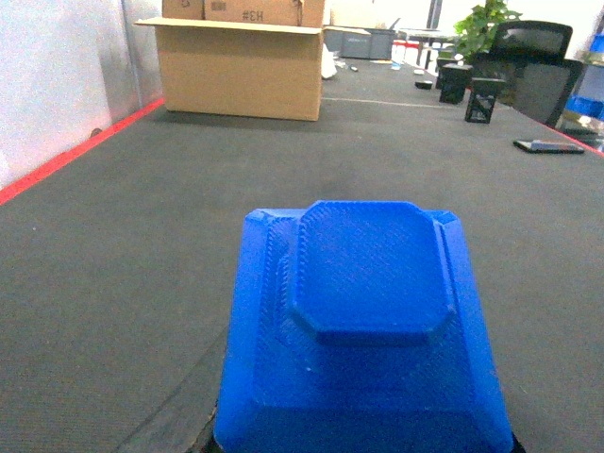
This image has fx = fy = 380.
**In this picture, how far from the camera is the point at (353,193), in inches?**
About 28.2 in.

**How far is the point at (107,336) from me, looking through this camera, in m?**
About 0.379 m.

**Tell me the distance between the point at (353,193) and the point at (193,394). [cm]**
About 66.6 cm.

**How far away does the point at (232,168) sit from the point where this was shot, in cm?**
About 79.2 cm.

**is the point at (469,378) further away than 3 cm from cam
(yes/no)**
Yes.

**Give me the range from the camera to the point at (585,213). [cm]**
About 69.9 cm.

